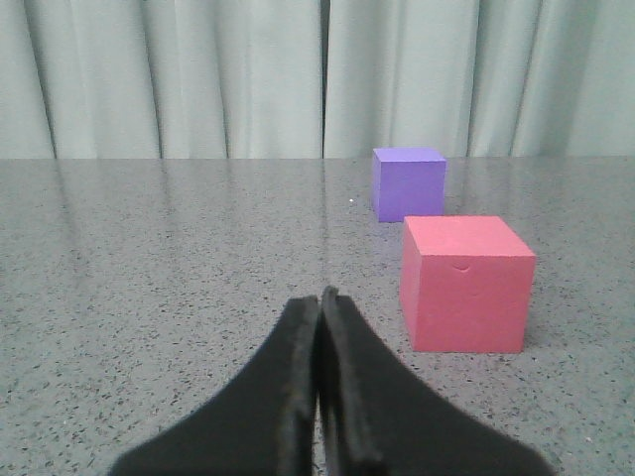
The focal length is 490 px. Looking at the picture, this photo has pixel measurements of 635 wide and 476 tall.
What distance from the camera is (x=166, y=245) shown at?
415 mm

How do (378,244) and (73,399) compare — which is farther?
(378,244)

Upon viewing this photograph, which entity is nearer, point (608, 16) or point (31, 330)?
point (31, 330)

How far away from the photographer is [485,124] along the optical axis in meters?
0.704

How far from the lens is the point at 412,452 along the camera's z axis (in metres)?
0.060

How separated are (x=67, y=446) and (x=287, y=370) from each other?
0.180 metres

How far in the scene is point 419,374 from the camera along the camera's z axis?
259 mm

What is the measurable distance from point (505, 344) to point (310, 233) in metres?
0.211

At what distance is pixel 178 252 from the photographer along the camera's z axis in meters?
0.401

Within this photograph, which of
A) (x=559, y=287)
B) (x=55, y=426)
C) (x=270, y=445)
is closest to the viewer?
(x=270, y=445)

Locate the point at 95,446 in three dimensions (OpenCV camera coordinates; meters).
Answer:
(-0.095, 0.099, 0.210)

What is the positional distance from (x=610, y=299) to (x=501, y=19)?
18.46 inches

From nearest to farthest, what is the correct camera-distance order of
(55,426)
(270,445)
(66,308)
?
(270,445)
(55,426)
(66,308)

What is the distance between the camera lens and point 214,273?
365 millimetres

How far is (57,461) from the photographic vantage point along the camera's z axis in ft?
0.666

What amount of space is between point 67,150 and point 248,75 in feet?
0.949

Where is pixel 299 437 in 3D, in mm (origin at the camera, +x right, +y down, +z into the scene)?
(-3, 31, 68)

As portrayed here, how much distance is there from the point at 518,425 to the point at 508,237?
0.099 meters

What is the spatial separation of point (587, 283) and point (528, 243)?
0.072 meters

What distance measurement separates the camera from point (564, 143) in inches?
28.45

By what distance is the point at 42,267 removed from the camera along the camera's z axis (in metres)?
0.376

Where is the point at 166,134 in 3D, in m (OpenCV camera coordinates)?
(-0.224, -0.120, 0.718)

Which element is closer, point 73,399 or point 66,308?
point 73,399
